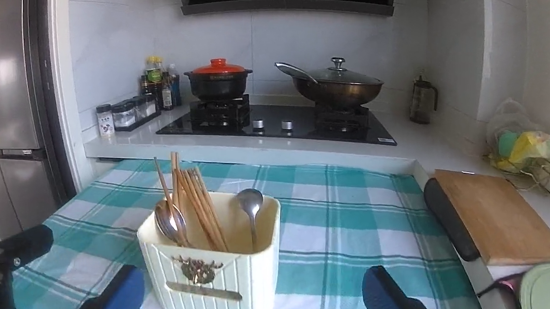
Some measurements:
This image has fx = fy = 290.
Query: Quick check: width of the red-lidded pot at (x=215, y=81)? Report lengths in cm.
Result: approx. 20.2 centimetres
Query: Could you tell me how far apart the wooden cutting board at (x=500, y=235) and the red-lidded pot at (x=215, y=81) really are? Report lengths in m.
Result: approx. 0.906 metres
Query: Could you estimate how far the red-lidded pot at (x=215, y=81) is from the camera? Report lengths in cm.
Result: approx. 93.9 centimetres
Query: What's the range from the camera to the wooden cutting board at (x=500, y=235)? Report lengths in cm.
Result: approx. 34.0 centimetres
